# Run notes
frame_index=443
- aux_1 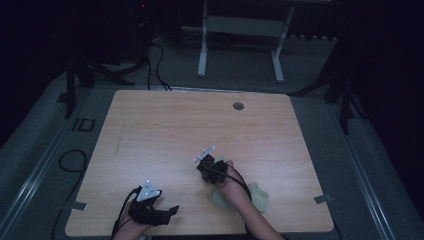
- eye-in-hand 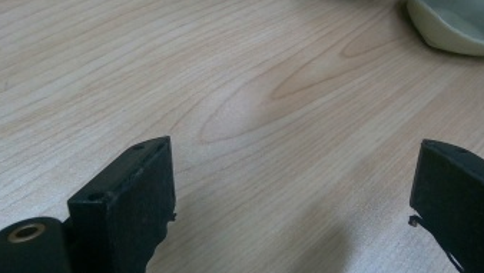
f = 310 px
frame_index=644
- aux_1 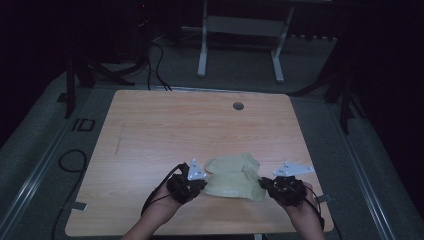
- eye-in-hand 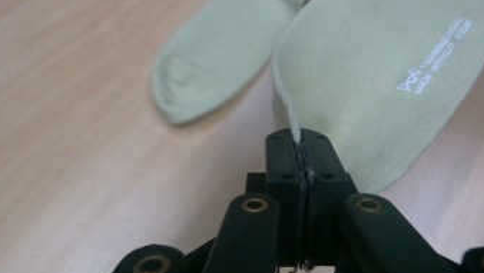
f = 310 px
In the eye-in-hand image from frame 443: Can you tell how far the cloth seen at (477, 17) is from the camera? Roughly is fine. about 0.19 meters
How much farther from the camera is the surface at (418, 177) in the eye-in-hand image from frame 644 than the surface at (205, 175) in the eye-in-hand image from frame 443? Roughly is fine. 0.07 meters
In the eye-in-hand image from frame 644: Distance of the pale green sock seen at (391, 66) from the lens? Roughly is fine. about 0.12 meters
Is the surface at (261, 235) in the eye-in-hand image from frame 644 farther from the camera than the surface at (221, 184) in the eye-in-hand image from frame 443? no
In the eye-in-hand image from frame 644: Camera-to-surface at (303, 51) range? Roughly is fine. about 0.13 meters
